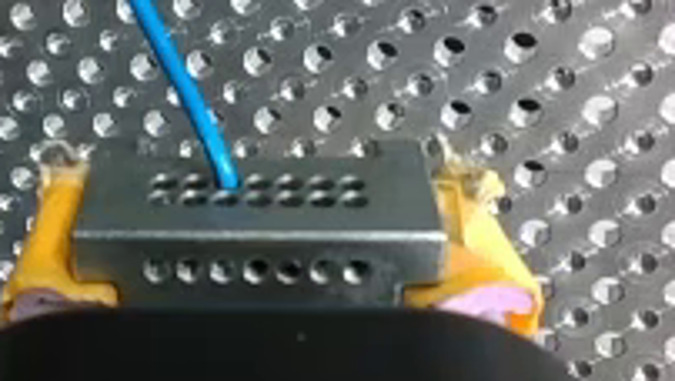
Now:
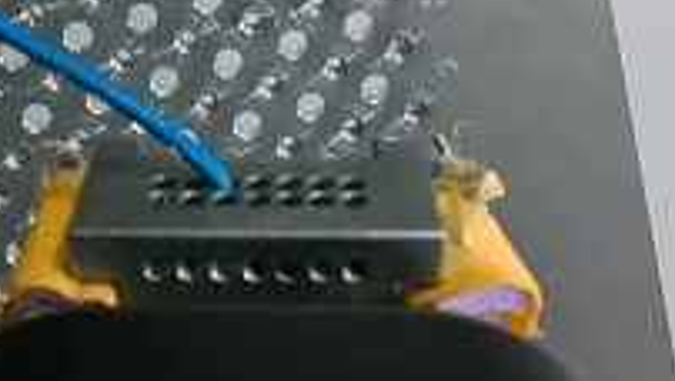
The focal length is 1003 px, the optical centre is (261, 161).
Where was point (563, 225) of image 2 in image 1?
out of view
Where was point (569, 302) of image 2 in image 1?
out of view
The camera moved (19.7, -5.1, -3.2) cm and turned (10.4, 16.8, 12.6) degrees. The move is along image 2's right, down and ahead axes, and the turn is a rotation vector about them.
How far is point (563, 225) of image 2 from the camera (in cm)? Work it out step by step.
In image 1: out of view, so can't triangulate
Depth by eye ≈ 34.8 cm
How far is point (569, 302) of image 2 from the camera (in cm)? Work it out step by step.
In image 1: out of view, so can't triangulate
Depth by eye ≈ 35.8 cm
